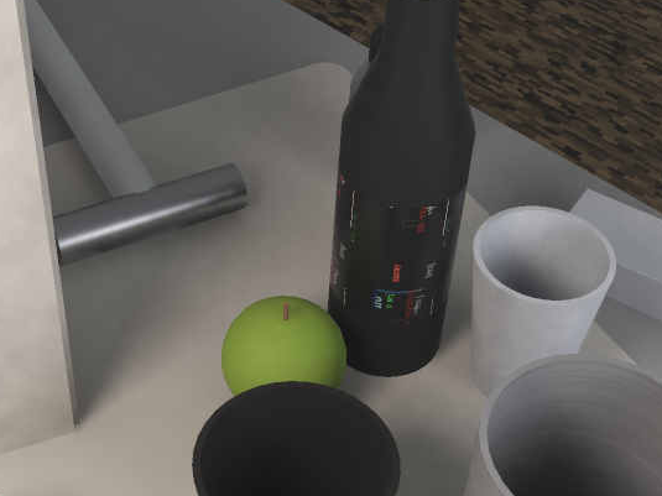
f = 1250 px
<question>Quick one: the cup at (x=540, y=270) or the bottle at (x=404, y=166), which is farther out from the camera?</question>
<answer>The cup.</answer>
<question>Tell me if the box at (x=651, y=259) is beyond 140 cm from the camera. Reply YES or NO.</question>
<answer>NO.</answer>
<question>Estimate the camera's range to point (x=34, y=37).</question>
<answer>79.1 cm.</answer>
